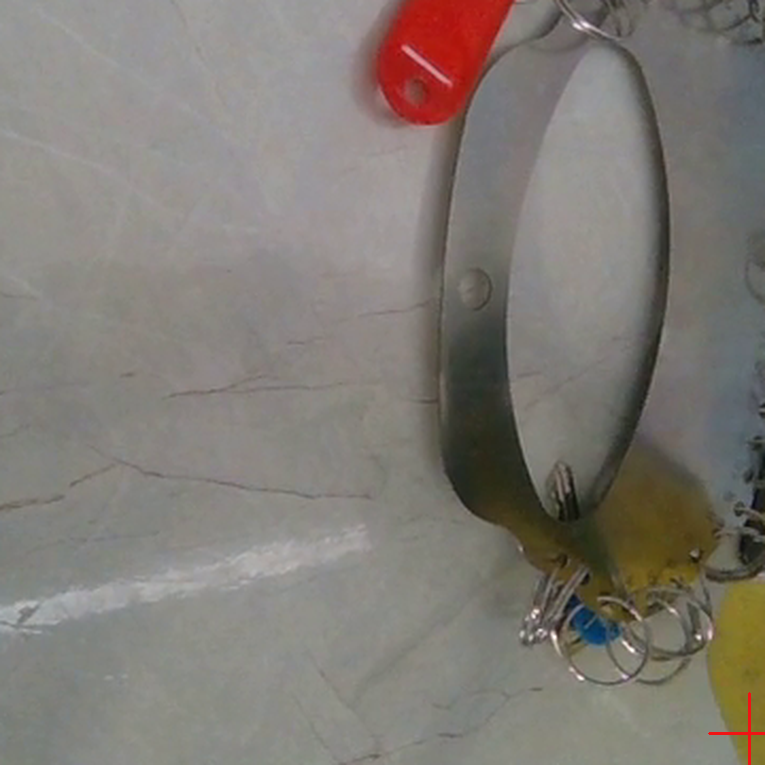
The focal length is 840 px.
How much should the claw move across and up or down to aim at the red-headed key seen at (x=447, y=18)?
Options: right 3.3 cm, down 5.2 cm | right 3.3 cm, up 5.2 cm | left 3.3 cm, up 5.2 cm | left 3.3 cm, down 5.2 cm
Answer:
right 3.3 cm, up 5.2 cm
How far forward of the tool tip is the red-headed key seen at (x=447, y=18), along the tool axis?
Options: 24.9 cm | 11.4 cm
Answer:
11.4 cm
